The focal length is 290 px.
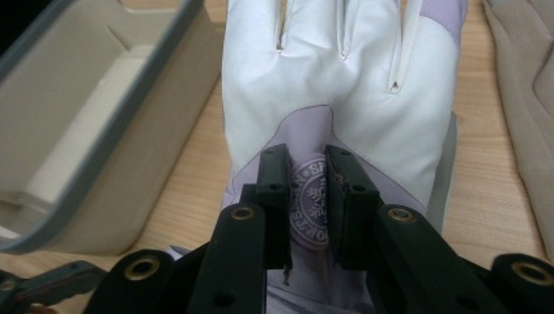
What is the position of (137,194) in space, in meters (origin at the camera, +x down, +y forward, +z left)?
(0.031, 0.236, 0.116)

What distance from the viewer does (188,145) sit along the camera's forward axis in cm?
28.4

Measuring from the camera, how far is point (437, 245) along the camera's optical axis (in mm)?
59

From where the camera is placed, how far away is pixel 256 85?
0.132m

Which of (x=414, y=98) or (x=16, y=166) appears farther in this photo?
(x=16, y=166)

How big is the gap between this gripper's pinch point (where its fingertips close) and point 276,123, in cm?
3.1

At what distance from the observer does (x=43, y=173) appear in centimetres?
32.0

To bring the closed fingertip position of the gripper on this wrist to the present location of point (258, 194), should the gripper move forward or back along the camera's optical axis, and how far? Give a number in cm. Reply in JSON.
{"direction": "back", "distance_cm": 3.6}

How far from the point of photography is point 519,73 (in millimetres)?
224

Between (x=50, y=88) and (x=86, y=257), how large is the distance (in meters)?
0.202

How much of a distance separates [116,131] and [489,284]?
21.7 cm

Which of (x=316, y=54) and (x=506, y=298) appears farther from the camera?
(x=316, y=54)

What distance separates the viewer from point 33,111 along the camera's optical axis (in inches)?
12.20

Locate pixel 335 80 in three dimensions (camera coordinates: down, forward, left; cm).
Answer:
(-3.4, 12.7, -2.6)

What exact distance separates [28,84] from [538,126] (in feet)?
1.541

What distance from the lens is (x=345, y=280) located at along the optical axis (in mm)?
91

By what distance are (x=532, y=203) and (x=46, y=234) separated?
310 millimetres

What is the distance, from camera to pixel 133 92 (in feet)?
0.680

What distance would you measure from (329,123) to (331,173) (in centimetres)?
3.1

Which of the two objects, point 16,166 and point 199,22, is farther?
point 16,166

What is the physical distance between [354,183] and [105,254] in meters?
0.236

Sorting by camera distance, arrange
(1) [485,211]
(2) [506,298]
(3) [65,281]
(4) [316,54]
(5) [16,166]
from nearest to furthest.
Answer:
(2) [506,298]
(4) [316,54]
(3) [65,281]
(1) [485,211]
(5) [16,166]

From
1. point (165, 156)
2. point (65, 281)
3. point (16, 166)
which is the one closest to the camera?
point (65, 281)

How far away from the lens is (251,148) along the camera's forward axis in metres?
0.149

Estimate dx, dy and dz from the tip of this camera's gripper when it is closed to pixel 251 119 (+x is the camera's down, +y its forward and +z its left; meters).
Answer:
(-0.025, 0.029, 0.021)

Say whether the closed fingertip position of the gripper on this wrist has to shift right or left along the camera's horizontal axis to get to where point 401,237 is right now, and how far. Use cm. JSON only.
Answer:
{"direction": "right", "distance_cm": 1.8}

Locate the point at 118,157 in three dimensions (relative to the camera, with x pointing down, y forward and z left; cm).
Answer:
(0.1, 20.9, 11.7)
